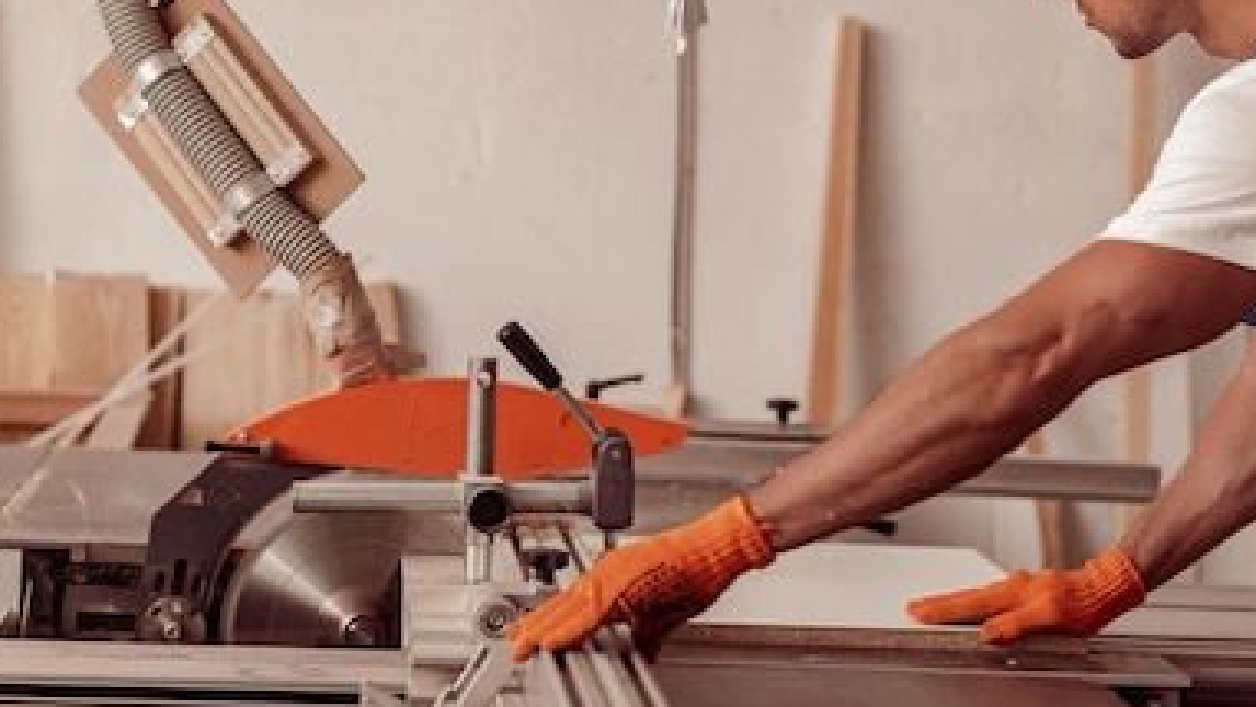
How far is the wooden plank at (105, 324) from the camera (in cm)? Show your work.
Endpoints: (97, 273), (97, 392)
True size ≈ 21.3 cm
Apparent size = 392 − 273 = 119 px
Focal length ≈ 2250 px
Distance = focal length × true size ÷ apparent size = 2250 × 21.3 ÷ 119 = 402.7 cm
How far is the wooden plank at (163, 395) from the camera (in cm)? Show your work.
Endpoints: (172, 288), (157, 448)
True size ≈ 28.8 cm
Apparent size = √((172 − 157)² + (448 − 288)²) = 161 px
Distance = focal length × true size ÷ apparent size = 2250 × 28.8 ÷ 161 = 402.5 cm
